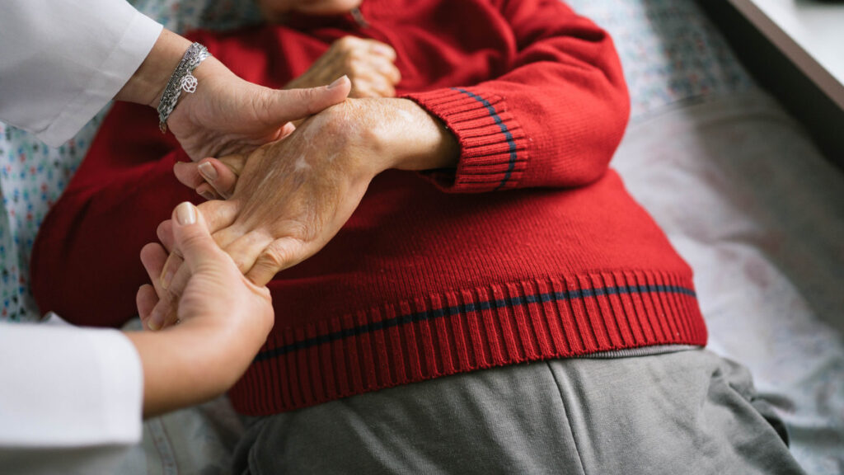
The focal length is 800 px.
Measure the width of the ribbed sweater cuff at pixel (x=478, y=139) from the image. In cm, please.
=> 8.3 centimetres
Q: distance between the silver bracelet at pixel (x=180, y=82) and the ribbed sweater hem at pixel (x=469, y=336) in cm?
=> 28.3 centimetres
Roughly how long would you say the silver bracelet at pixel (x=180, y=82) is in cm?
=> 6.9 centimetres
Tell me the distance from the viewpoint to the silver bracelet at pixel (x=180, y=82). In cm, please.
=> 59.2 centimetres
